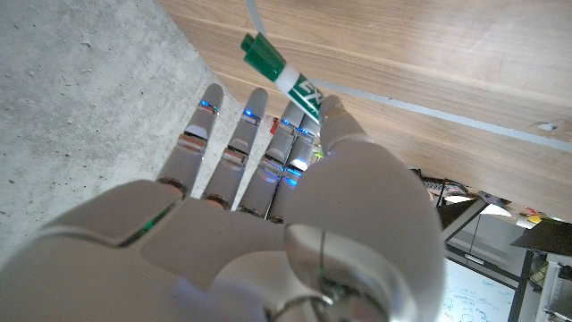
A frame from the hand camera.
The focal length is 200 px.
Operator: What is the depth value of the spot at (509, 233)? Give it in cm. Answer in JSON.
Robot: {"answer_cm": 188.4}
Operator: Where along the depth axis is the spot at (406, 73), counting from the camera? Give it in cm. Answer in JSON.
Robot: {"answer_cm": 27.8}
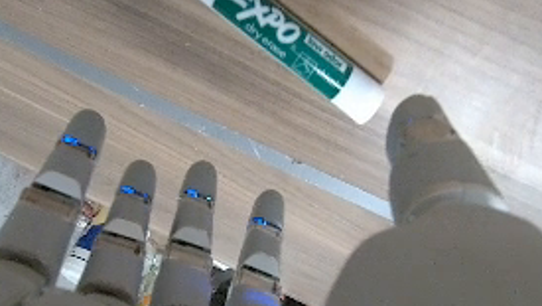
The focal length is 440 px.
Operator: What is the depth value of the green-capped white Expo marker seen at (261, 16)? Give it in cm. Answer in JSON.
Robot: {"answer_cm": 18.8}
Operator: Where along the depth axis is the spot at (229, 251), counting from the camera? Give it in cm. Answer in JSON.
Robot: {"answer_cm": 46.3}
